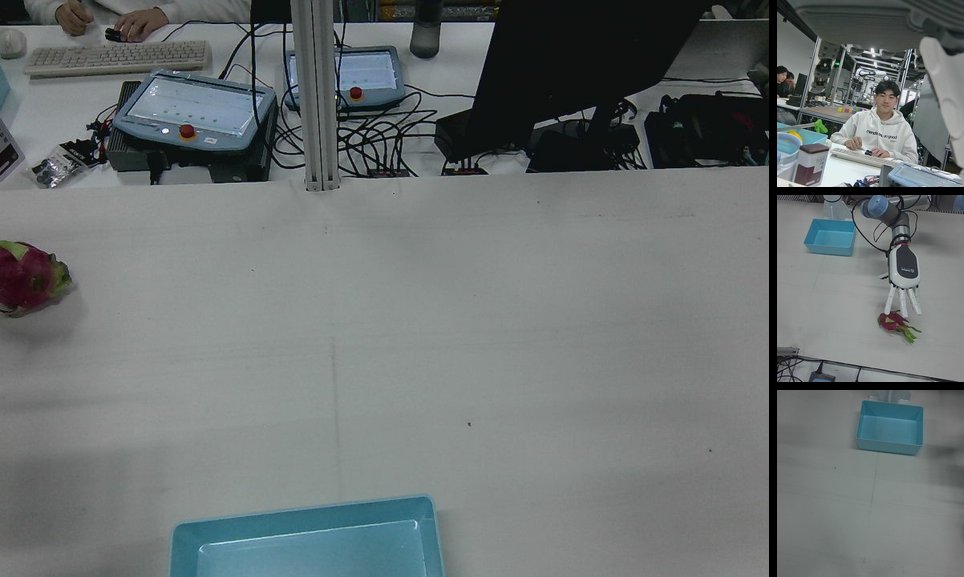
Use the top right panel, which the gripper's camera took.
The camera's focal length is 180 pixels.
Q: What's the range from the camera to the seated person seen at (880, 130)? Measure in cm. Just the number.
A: 129.6
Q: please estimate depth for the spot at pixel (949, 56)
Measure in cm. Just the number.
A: 7.2
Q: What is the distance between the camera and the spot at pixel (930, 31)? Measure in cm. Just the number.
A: 7.5
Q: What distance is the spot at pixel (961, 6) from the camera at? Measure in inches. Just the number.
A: 2.5
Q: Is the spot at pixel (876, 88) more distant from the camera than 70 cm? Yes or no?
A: Yes
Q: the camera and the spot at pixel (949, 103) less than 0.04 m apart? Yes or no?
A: No
